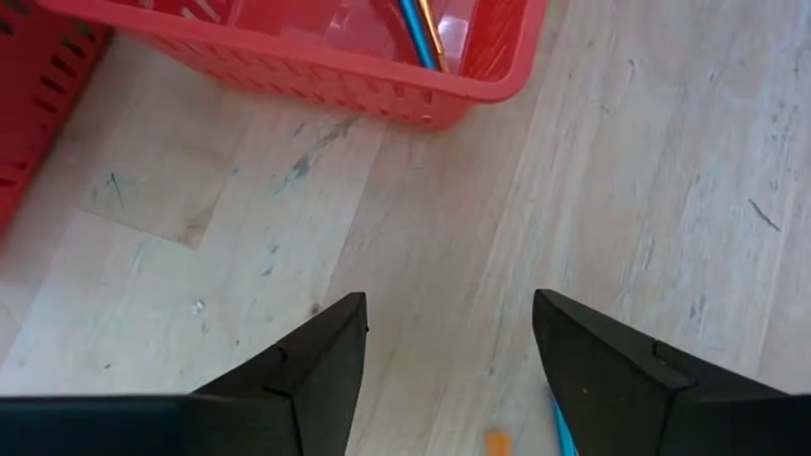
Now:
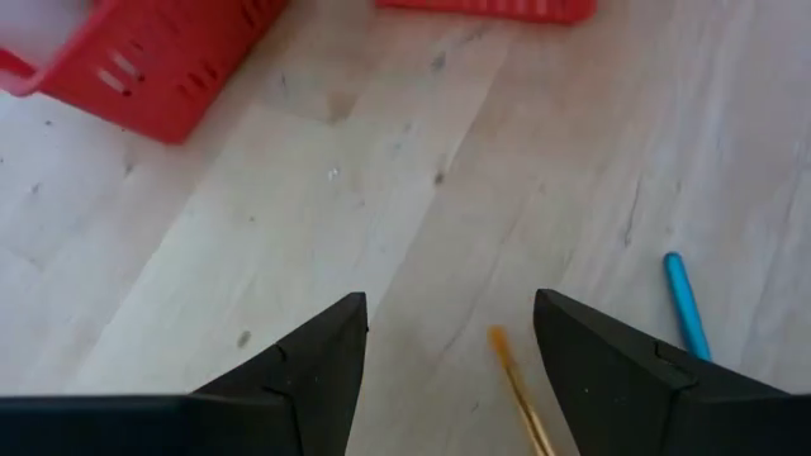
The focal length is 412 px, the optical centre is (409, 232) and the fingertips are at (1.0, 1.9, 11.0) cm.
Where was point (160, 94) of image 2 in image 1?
out of view
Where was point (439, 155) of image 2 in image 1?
[313, 281]
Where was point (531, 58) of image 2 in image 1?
[401, 162]
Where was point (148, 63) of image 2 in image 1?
out of view
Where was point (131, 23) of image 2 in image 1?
out of view
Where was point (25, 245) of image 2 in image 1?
out of view
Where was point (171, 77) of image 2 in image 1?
out of view
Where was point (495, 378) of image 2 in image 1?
out of view
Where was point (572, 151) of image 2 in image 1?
[443, 274]
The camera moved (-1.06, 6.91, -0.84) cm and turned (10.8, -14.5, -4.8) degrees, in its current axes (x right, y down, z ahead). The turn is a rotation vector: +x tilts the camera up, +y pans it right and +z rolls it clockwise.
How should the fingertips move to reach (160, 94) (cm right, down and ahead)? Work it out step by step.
Match in image 1: out of view, so can't triangulate
Depth ~ 15.5 cm
Right of the camera = (x - centre x) * depth / focal length = (160 - 409) * 15.5 / 412 = -9.4 cm
Down from the camera = (y - centre y) * depth / focal length = (94 - 232) * 15.5 / 412 = -5.2 cm
Offset = (right, down, depth) - fingertips = (-9.4, -5.2, 15.5) - (1.0, 1.9, 11.0) = (-10.4, -7.1, 4.5) cm
If I closed now, would that point be between the fingertips? no
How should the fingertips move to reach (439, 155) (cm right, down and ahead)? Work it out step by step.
Match in image 1: (313, 281)
Lens distortion: small
Corrected for the turn = (313, 281) rotated by (-10.8, 14.5, 4.8) degrees = (410, 356)
Disparity in y = 356 - 155 = 201 px
Pixels from centre = 356 - 232 = 124 px
Depth = (focal length * move down - pixels from centre * move ahead) / disparity = (412 * 6.91 - 124 * (-0.84)) / 201 = (2846.92 - (-104.16)) / 201 = 2951.08 / 201 = 14.7 cm
Right of the camera = (x - centre x) * depth / focal length = (439 - 409) * 14.7 / 412 = 1.1 cm
Down from the camera = (y - centre y) * depth / focal length = (155 - 232) * 14.7 / 412 = -2.7 cm
Offset = (right, down, depth) - fingertips = (1.1, -2.7, 14.7) - (1.0, 1.9, 11.0) = (0.1, -4.6, 3.7) cm
If I closed now, would that point be between the fingertips? no
